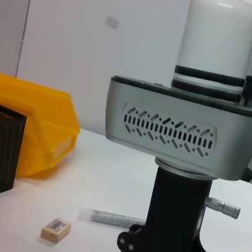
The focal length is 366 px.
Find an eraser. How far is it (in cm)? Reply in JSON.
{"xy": [57, 229], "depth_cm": 43.5}
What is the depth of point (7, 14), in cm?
84.9
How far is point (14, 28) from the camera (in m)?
0.872
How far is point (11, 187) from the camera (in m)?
0.520
